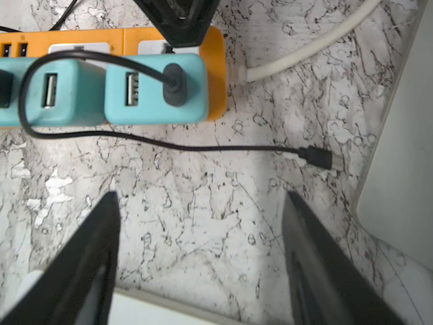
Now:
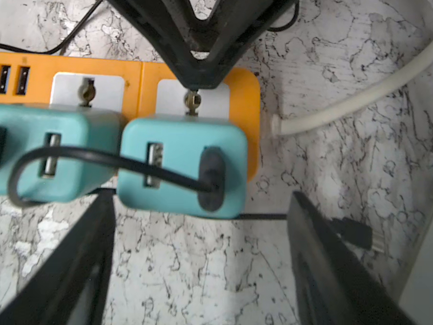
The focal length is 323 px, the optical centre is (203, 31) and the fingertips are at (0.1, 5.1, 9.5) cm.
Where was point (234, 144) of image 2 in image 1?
[194, 65]
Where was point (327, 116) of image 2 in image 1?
[287, 60]
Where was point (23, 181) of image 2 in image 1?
[29, 109]
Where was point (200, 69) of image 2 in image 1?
[183, 26]
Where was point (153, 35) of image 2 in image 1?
out of view
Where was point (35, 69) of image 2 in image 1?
[32, 44]
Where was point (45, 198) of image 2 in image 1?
[48, 123]
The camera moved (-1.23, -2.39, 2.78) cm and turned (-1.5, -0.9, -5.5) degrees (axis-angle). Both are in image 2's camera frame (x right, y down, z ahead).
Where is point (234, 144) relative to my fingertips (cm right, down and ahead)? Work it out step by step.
Same point in image 1: (194, 65)
Lens distortion: small
With the camera's turn undone = (194, 65) rotated by (1.5, 0.9, 5.5) degrees = (196, 56)
Shift in y = 56 - 144 = -88 px
Pixels from centre = 56 - 31 = 25 px
Depth = (focal length × move down - pixels from centre × move ahead) / shift = (323 × (-2.39) - 25 × 2.78) / (-88) = (-771.97 - 69.5) / (-88) = -841.47 / (-88) = 9.6 cm
Right of the camera ≈ 0.9 cm
Down from the camera ≈ 3.1 cm
From the fingertips = (right, down, depth) - fingertips = (0.9, 3.1, 9.6) - (0.1, 5.1, 9.5) = (0.8, -2.0, 0.1) cm
If I closed now, would that point be between the fingertips? maybe
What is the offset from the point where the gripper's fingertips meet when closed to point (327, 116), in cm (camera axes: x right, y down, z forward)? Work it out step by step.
Same point in image 1: (287, 60)
Lens distortion: small, but non-square pixels can throw off triangulation
Depth by eye ≈ 16.9 cm
Right of the camera ≈ 6.5 cm
Down from the camera ≈ 4.2 cm
From the fingertips = (right, down, depth) - fingertips = (6.5, 4.2, 16.9) - (0.1, 5.1, 9.5) = (6.4, -0.9, 7.4) cm
If I closed now, would that point be between the fingertips? no
